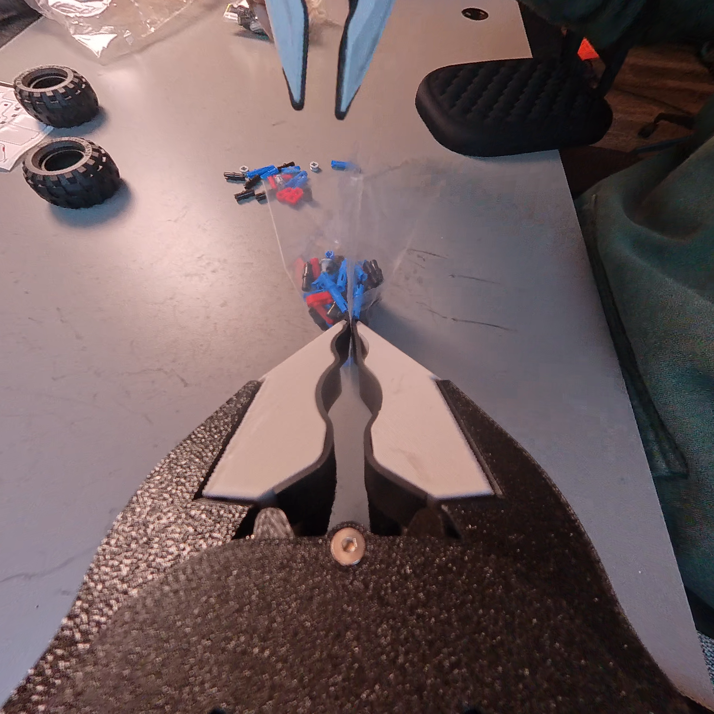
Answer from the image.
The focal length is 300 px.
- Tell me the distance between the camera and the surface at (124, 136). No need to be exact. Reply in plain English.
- It's 27 cm away.
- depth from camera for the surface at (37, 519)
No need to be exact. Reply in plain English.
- The depth is 14 cm.
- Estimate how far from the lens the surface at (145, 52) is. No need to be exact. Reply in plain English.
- Depth: 33 cm.
